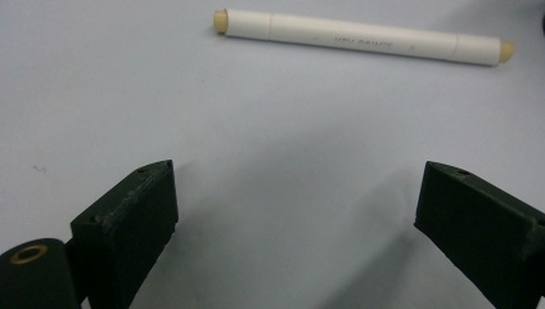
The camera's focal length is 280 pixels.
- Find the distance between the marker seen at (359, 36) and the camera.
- 13.6 cm.
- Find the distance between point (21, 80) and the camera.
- 13.4 cm.
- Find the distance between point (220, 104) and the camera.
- 12.9 cm.
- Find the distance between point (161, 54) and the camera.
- 14.2 cm.
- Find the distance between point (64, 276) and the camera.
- 4.9 cm.
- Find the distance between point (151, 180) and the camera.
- 7.6 cm.
